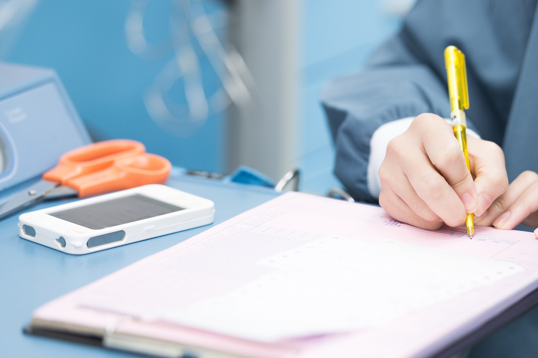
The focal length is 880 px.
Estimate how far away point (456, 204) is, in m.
0.568
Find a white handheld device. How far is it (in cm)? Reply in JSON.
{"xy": [115, 219], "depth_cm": 59.0}
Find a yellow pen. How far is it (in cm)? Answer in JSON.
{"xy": [458, 105], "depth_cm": 61.8}
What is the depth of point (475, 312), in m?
0.457
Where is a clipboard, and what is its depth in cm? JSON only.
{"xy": [332, 346], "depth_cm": 42.9}
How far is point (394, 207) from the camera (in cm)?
60.9
